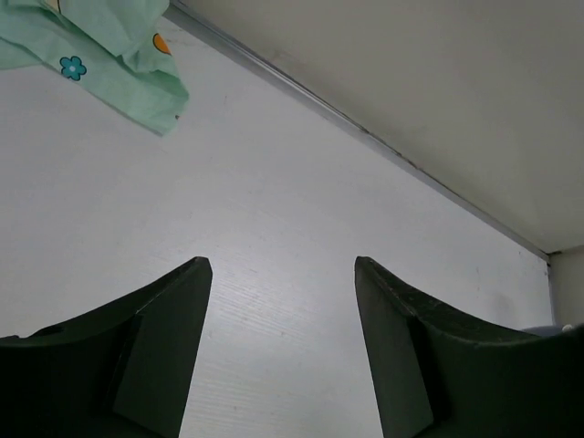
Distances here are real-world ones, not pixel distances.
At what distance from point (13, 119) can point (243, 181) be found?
0.238 meters

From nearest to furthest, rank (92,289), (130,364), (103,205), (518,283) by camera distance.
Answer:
(130,364) → (92,289) → (103,205) → (518,283)

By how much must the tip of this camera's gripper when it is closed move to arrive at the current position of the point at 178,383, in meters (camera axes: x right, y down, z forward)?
(-0.030, 0.033, -0.040)

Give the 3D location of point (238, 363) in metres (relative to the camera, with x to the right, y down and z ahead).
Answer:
(-0.061, 0.151, 0.386)

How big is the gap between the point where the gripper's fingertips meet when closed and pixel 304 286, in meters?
0.313

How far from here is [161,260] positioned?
37.3 cm

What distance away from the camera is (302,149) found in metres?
0.520

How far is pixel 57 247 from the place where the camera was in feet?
1.074

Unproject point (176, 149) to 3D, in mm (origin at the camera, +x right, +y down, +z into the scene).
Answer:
(-138, -88, 416)

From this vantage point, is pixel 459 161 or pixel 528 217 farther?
pixel 528 217

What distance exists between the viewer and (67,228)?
0.336 meters

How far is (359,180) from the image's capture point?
1.851 ft

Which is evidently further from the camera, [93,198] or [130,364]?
[93,198]

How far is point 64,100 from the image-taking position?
366 millimetres

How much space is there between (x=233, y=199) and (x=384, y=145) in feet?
1.053

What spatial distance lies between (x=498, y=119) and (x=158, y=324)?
60.0 centimetres

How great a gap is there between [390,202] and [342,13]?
0.939 ft

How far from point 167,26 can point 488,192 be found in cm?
63.8

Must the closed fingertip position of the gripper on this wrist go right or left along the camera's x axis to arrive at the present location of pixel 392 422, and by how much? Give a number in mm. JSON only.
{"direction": "right", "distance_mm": 32}

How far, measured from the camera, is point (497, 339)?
0.061 meters

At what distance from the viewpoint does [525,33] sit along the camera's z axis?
423mm

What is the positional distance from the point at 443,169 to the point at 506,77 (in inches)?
8.59

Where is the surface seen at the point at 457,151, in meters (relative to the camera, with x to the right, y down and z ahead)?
(0.287, -0.127, 0.626)

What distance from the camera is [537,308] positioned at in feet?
2.451

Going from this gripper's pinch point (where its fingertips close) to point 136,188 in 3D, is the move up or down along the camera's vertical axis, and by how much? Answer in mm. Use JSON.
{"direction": "up", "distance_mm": 54}

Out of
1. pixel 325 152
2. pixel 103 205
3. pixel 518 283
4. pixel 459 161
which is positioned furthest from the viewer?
pixel 518 283

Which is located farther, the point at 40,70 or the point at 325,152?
the point at 325,152
